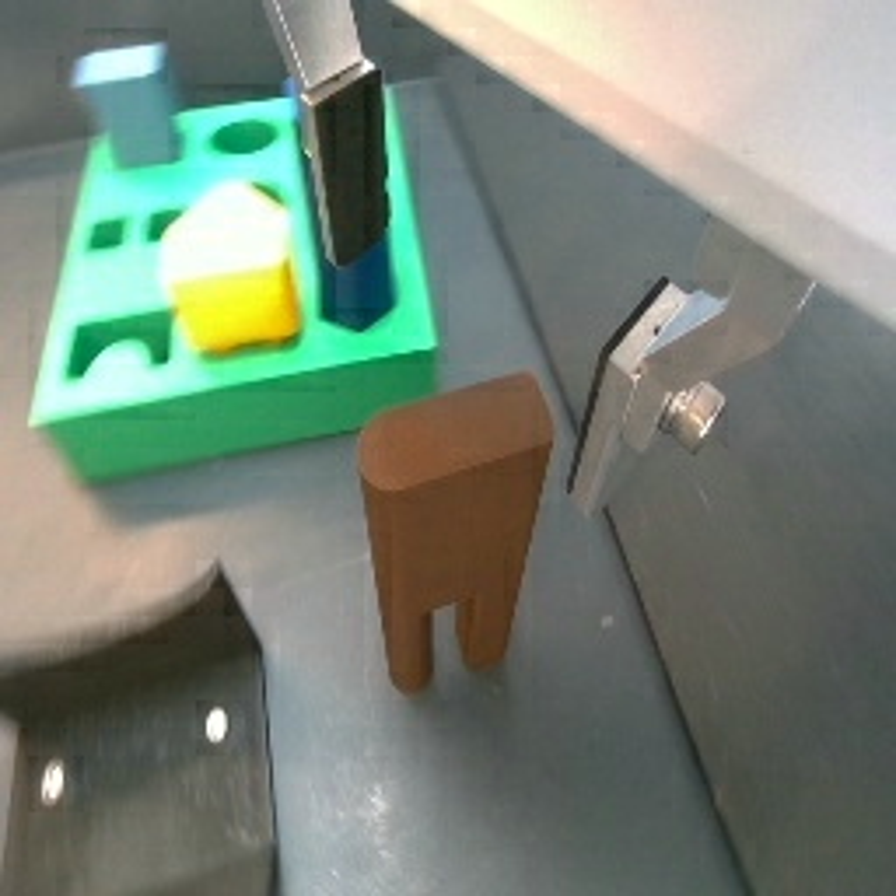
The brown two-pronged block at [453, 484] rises 15.1 cm from the table.
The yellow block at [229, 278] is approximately 6.5 cm in width.
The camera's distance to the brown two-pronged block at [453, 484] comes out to 17.1 cm.
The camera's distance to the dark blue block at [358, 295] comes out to 31.5 cm.
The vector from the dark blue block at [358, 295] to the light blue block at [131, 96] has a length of 21.0 cm.
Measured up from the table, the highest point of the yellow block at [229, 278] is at 10.2 cm.
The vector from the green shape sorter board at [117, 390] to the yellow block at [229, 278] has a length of 8.9 cm.
